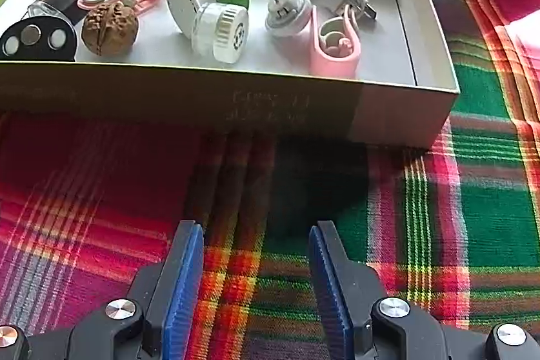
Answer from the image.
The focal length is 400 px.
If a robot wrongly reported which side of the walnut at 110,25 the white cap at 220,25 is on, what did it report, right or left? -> left
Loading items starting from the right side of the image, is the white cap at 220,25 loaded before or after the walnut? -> before
